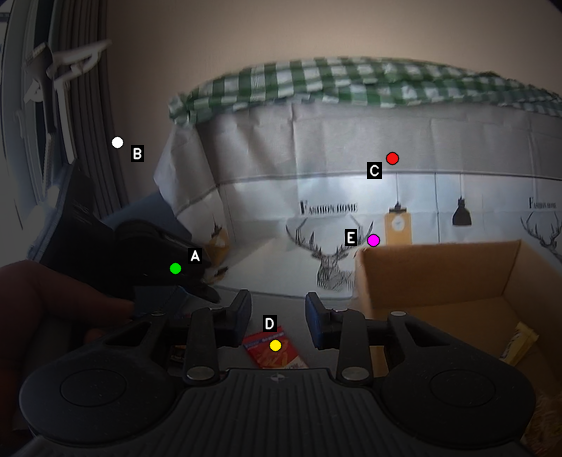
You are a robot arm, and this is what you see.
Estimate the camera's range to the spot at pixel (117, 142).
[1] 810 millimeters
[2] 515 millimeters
1
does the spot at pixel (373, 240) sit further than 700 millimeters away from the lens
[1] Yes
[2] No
2
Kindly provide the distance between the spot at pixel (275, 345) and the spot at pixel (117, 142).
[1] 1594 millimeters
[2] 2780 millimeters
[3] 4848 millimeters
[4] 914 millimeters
4
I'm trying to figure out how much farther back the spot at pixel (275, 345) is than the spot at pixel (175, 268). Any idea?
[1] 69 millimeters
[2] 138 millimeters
2
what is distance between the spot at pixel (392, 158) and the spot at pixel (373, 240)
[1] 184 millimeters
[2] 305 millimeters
1
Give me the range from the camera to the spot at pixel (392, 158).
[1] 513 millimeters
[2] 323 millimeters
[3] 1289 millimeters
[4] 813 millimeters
1
